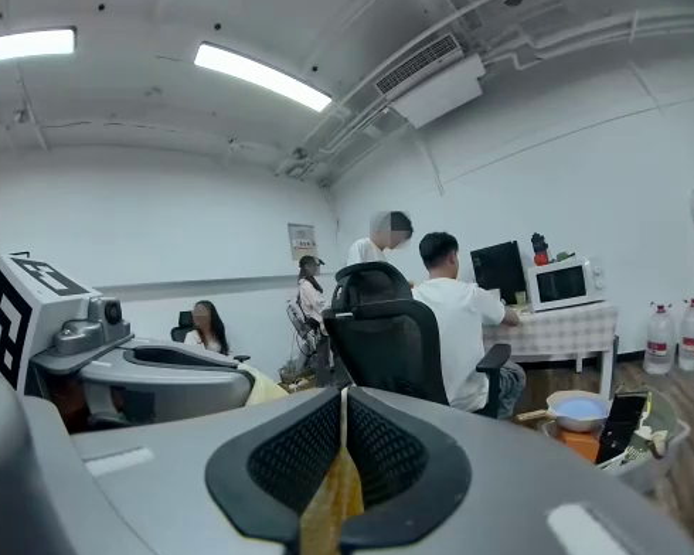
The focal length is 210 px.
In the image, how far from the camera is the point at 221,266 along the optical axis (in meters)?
2.332

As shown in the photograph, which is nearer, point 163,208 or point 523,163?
point 523,163

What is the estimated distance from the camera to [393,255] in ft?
9.419

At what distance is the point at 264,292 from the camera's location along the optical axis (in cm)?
267.0

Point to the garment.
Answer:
(323, 513)

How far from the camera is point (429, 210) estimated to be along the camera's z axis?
244.6cm

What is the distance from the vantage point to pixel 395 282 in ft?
2.071

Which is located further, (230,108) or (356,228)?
(356,228)

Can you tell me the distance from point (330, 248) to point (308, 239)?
42.7 centimetres

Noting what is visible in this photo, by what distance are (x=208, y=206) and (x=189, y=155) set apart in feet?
2.550

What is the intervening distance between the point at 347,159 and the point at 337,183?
461mm

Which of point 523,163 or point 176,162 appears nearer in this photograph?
point 523,163

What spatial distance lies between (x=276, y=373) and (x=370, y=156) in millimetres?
3354

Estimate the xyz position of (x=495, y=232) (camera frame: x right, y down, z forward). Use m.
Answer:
(1.532, -0.471, 1.952)

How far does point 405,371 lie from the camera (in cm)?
63.6

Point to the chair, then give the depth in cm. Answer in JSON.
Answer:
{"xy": [384, 332], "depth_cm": 65.9}

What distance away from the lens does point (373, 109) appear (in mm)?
2201

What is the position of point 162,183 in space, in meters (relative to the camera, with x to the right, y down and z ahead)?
(-2.148, -1.119, 1.922)

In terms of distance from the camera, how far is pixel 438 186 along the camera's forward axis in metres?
2.321
